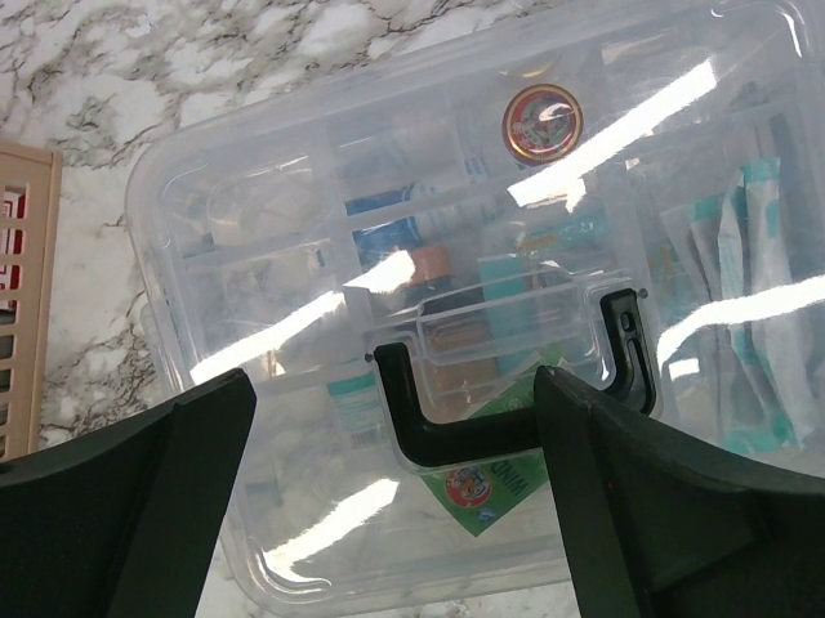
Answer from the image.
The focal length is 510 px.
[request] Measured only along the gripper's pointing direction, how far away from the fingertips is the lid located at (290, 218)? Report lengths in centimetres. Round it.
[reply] The fingertips would come level with the lid located at (290, 218) after a forward move of 15 centimetres.
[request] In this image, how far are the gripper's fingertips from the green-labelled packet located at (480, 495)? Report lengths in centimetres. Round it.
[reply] From the fingertips, the distance to the green-labelled packet located at (480, 495) comes to 5 centimetres.
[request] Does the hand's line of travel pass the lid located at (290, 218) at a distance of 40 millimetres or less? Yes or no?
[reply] no
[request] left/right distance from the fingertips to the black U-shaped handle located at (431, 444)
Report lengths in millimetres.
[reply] Taken left-right from the claw, the black U-shaped handle located at (431, 444) is located 11 millimetres right.
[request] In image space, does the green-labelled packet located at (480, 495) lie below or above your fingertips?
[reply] The green-labelled packet located at (480, 495) appears below the fingertips in the frame.
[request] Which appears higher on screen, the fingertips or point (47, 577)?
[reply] The fingertips are higher in the photo.
